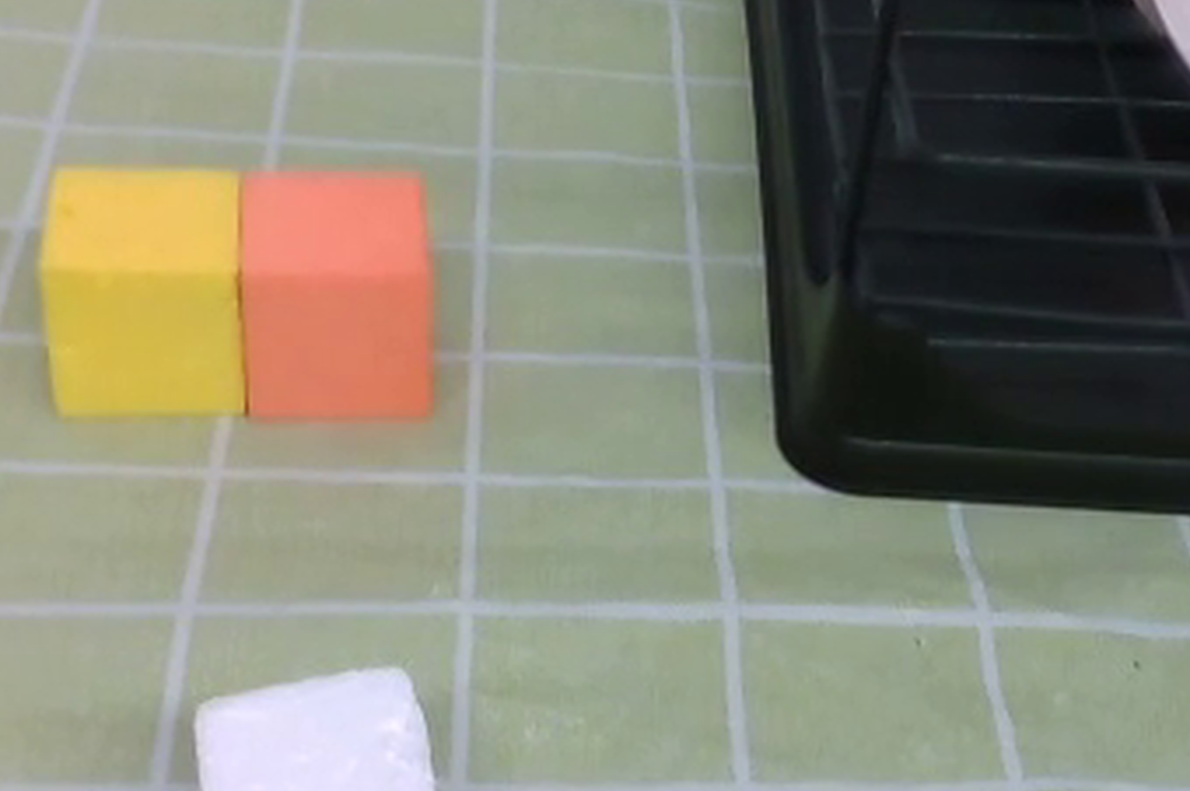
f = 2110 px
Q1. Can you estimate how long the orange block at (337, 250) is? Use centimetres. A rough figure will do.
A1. The true length of the orange block at (337, 250), not its pixel size, is 5 cm.

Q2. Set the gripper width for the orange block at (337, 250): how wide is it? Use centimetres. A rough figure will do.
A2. In reality, the orange block at (337, 250) is 4 cm wide.

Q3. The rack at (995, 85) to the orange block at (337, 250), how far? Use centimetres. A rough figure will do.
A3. The estimated distance from the orange block at (337, 250) to the rack at (995, 85) is 20 cm.

